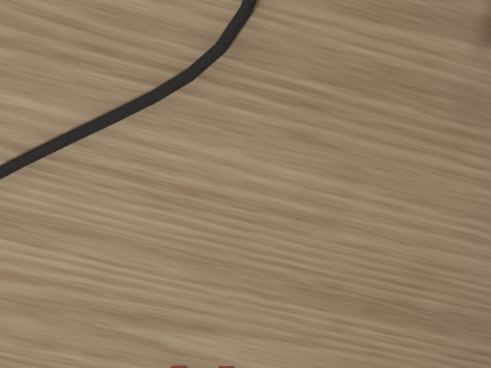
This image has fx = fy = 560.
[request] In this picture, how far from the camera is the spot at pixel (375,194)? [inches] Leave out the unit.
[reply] 8.0
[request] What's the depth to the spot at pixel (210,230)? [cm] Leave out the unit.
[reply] 20.8
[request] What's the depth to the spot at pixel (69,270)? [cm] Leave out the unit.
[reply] 21.4
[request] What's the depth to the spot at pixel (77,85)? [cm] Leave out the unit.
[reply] 18.3
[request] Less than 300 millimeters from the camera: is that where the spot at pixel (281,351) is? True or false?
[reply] True.
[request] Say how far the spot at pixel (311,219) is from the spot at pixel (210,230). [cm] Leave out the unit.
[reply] 3.8
